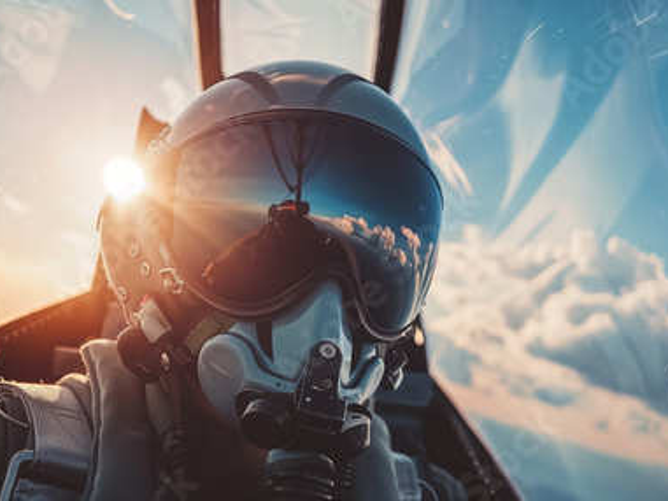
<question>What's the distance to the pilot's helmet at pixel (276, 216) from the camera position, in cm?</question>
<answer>46.3 centimetres</answer>
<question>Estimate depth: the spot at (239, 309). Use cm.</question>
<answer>46.0 centimetres</answer>
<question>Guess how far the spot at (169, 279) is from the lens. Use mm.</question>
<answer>478 millimetres</answer>
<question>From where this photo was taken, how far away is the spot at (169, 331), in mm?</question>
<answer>459 millimetres</answer>
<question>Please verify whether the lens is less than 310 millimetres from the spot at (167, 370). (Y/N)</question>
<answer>N</answer>
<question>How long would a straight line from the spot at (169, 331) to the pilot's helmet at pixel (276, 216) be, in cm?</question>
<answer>12.0 centimetres</answer>
